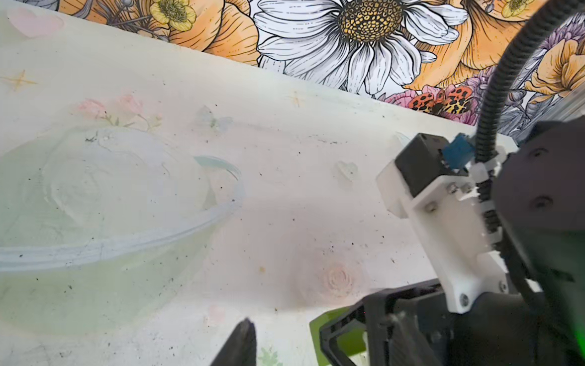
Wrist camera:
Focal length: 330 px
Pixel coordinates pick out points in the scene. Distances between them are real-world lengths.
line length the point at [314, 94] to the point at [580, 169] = 19 inches
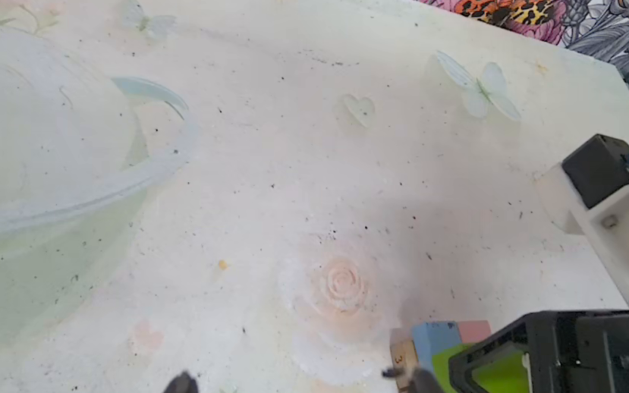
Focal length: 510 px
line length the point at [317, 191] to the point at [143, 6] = 8 inches
